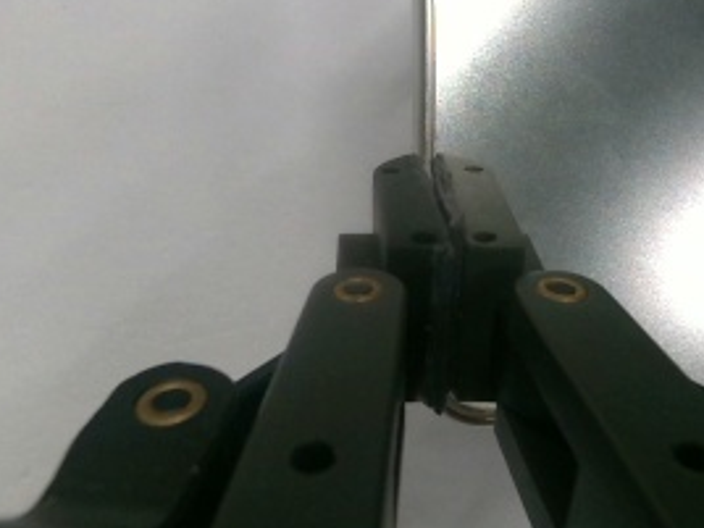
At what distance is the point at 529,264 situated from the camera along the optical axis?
90mm

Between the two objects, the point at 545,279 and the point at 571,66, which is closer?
the point at 545,279

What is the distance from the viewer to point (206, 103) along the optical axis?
17.2 centimetres

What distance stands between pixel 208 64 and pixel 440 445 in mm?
131

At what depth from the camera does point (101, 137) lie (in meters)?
0.167

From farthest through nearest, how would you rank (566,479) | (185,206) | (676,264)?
(185,206) > (676,264) > (566,479)

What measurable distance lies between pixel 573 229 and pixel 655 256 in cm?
2.1

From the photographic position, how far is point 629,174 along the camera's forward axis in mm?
147

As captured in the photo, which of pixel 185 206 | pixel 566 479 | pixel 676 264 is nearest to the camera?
pixel 566 479

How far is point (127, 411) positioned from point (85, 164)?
0.120 meters

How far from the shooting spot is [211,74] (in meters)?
0.176

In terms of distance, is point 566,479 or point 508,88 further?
point 508,88

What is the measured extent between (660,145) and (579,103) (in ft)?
0.082

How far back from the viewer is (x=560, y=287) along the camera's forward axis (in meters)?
0.081

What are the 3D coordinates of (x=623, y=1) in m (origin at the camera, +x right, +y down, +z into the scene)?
(0.082, -0.079, 0.164)

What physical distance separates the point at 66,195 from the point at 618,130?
0.153m

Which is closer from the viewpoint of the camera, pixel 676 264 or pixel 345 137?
pixel 676 264

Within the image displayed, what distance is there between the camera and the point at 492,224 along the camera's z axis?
0.300 ft

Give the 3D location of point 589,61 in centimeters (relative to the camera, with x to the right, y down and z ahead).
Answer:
(6.9, -5.8, 15.9)

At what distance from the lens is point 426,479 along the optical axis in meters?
0.138

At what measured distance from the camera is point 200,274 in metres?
0.154

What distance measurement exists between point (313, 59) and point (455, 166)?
3.45 inches

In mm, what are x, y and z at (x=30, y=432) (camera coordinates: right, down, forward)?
(-76, 40, 139)
